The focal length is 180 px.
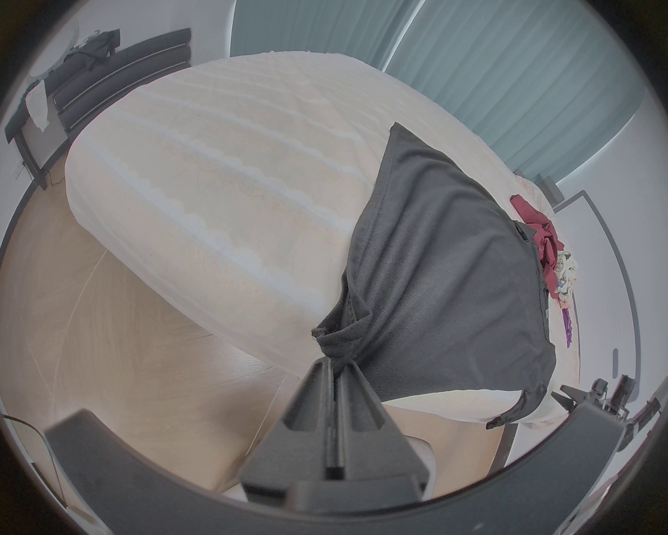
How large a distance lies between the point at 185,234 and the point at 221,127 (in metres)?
0.167

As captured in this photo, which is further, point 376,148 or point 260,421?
point 260,421

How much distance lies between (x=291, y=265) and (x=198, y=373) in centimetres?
53.0

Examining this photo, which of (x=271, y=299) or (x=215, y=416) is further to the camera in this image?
(x=215, y=416)

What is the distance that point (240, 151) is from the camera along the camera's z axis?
16.9cm

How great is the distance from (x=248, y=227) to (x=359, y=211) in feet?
0.368

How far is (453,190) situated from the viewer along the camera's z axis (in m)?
0.232

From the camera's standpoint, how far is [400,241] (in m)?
0.165

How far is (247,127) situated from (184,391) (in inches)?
25.54

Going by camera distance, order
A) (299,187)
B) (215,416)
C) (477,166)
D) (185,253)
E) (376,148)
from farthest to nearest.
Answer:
(477,166) > (215,416) > (376,148) > (299,187) > (185,253)

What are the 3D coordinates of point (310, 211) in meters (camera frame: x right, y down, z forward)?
(-0.022, -0.052, 0.166)

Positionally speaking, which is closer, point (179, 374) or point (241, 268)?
point (241, 268)

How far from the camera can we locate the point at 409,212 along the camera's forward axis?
0.616ft

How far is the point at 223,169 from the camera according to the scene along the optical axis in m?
0.154

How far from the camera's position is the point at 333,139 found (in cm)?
22.7

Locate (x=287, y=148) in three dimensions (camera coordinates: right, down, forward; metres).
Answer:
(-0.055, -0.143, 0.193)

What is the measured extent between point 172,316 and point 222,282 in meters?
0.528

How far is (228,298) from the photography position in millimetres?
128

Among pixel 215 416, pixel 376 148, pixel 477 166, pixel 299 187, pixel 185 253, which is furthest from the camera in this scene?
pixel 477 166

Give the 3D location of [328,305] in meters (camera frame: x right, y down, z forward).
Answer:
(-0.004, 0.031, 0.143)

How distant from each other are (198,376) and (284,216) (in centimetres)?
54.7

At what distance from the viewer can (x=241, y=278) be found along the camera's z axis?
0.423 ft

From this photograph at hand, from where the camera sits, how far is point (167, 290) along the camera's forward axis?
0.142 meters
